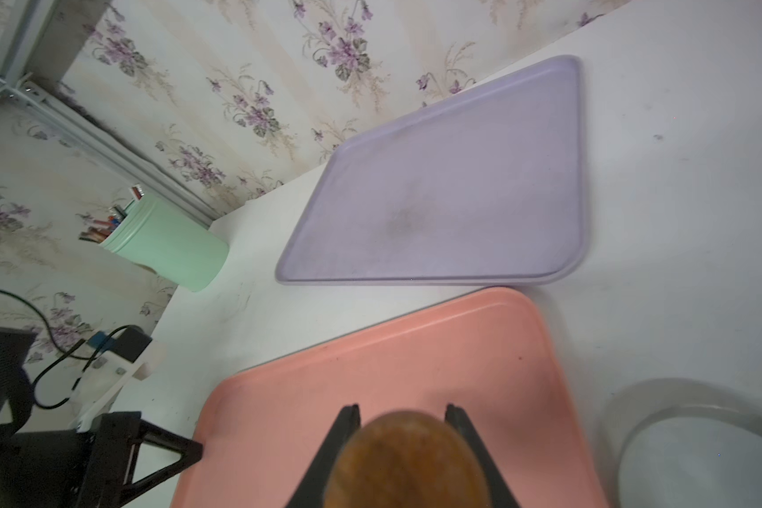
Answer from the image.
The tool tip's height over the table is 129mm.
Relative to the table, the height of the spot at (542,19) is 20mm.
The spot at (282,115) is 94mm above the table.
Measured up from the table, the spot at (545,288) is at 0mm.
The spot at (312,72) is 119mm above the table.
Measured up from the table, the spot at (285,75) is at 137mm.
